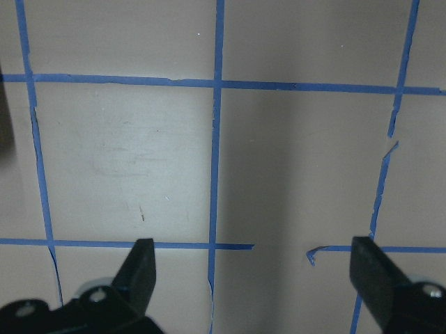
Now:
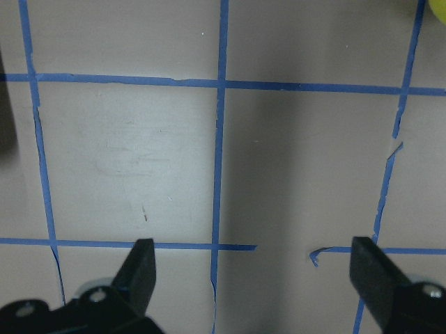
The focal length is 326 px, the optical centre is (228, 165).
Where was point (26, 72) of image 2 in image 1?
[23, 72]
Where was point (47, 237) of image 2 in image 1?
[45, 237]
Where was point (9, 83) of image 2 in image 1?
[6, 83]
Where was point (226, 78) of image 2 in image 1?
[222, 78]
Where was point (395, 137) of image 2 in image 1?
[390, 136]
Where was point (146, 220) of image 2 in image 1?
[143, 219]
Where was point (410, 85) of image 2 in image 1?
[405, 85]
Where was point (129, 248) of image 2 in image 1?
[127, 248]
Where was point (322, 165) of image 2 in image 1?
[318, 164]
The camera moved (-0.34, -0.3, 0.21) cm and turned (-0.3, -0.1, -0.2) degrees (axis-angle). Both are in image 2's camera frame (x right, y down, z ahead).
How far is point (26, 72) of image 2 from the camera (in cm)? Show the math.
Match in image 1: (23, 72)
Lens distortion: small
Without the rotation = (23, 72) rotated by (0.3, 0.1, 0.2) degrees = (24, 70)
Shift in x = 24 - 26 = -2 px, too small to triangulate
Depth by eye ≈ 41.2 cm
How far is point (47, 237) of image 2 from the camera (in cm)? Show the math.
Match in image 1: (45, 237)
Lens distortion: small
Without the rotation = (45, 237) rotated by (0.3, 0.1, 0.2) degrees = (46, 235)
Shift in y = 235 - 237 = -2 px, too small to triangulate
Depth by eye ≈ 48.3 cm
